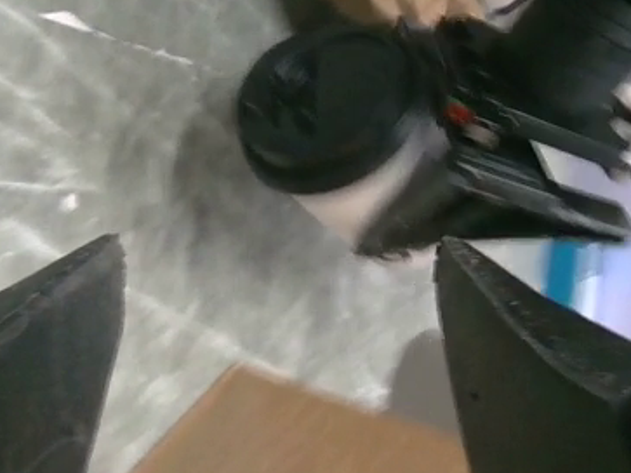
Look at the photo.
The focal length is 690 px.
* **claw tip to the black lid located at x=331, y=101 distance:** 0.156 m.
